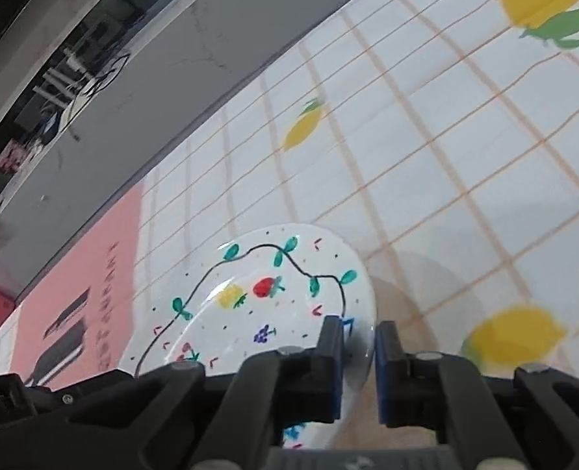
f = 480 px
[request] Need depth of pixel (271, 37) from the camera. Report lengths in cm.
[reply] 141.3cm.
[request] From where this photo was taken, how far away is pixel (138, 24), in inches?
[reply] 60.8in.
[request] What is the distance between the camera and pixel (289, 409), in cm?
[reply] 9.6cm.
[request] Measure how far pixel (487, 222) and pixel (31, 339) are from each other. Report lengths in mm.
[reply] 540mm.
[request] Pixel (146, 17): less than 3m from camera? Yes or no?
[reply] Yes.
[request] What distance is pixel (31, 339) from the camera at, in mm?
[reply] 536mm.
